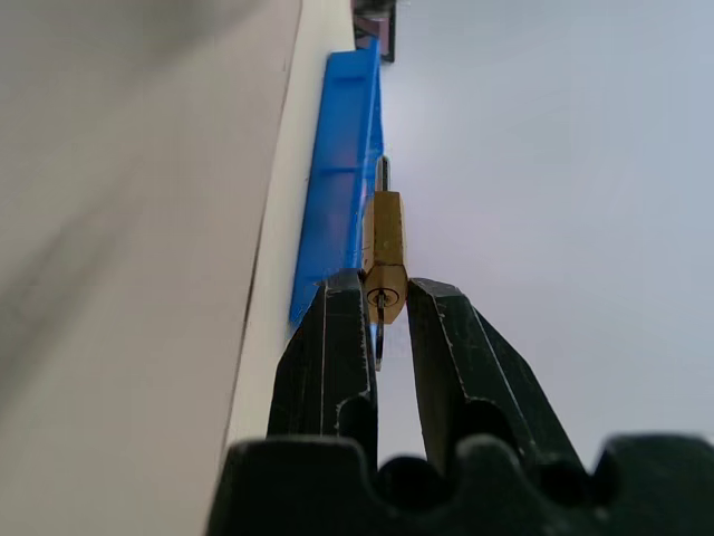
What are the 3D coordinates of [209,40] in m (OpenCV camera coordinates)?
(-0.072, -0.114, 0.220)

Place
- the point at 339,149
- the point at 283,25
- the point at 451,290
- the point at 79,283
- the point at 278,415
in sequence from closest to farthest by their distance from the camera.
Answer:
the point at 278,415 → the point at 451,290 → the point at 79,283 → the point at 283,25 → the point at 339,149

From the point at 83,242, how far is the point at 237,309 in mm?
141

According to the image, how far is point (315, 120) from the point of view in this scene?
18.48 inches

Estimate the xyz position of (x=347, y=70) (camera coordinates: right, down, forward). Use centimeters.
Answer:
(-0.5, -21.9, 48.8)

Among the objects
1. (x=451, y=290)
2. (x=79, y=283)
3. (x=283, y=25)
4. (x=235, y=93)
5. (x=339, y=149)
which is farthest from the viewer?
(x=339, y=149)

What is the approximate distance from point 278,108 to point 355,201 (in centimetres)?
12.2

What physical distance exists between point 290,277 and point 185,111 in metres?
0.224

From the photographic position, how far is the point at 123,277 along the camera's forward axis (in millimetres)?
166

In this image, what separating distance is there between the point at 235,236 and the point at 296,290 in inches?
5.84

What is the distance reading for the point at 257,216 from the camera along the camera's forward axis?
0.305 m

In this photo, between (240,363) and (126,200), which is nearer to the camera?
(126,200)

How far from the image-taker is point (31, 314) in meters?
0.127

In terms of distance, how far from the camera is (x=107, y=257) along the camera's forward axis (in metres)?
0.157

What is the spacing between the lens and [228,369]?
0.894ft

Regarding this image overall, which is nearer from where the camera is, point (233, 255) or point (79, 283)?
point (79, 283)

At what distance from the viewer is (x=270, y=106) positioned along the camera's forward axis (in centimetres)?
32.0

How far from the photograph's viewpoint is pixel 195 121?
21.2 centimetres

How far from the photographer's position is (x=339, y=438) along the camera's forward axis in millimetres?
64

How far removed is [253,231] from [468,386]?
0.258 metres

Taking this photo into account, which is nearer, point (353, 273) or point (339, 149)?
point (353, 273)

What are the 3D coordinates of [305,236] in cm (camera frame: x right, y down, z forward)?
(-4.5, -3.0, 43.0)

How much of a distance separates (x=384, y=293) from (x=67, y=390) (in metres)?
0.114
